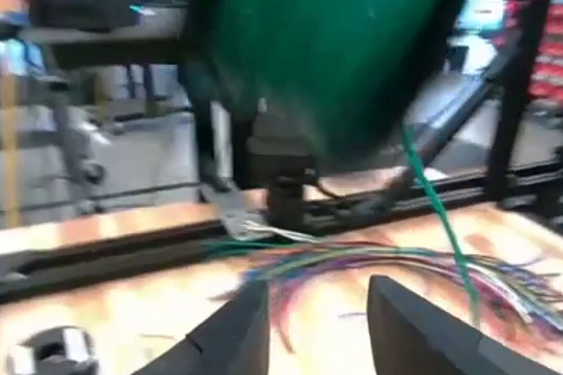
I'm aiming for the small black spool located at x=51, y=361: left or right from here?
left
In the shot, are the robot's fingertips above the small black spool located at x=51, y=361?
yes
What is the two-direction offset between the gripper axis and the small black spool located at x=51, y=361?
left 20.6 centimetres, then down 18.6 centimetres
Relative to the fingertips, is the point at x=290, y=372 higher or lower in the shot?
lower
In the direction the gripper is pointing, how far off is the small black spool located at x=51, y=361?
22.1 centimetres
